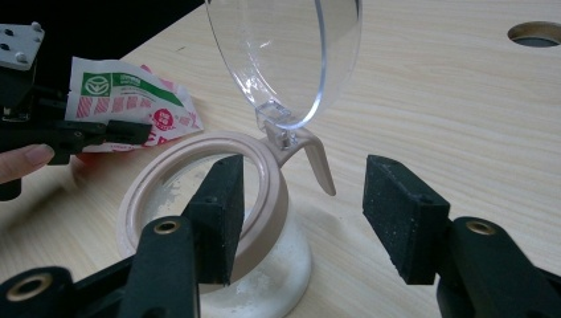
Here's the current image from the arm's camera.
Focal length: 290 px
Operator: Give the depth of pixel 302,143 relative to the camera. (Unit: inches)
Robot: ~5.6 inches
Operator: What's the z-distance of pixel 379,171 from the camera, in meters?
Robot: ~0.091 meters
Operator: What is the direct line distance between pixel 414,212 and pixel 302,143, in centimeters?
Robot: ~7.8 centimeters
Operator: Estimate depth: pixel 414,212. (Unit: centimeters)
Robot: ~7.0 centimeters
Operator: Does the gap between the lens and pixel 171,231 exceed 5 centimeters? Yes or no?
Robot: Yes
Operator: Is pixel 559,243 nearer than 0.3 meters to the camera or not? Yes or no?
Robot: Yes
